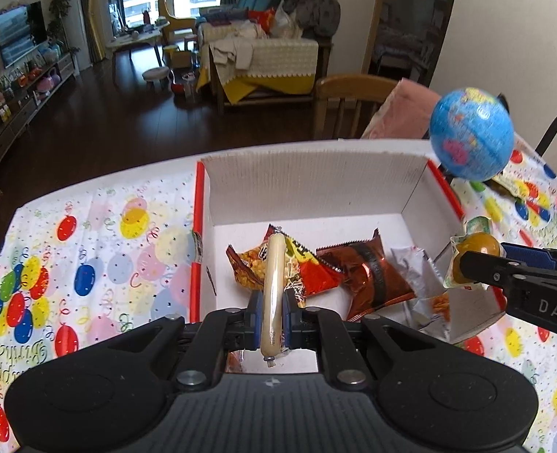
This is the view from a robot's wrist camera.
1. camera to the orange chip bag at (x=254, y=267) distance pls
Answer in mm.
It's roughly 244 mm from the lens.
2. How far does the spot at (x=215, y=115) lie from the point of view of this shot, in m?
About 1.912 m.
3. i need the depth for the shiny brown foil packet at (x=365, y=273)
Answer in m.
The camera is 0.253 m from the shiny brown foil packet at (x=365, y=273).
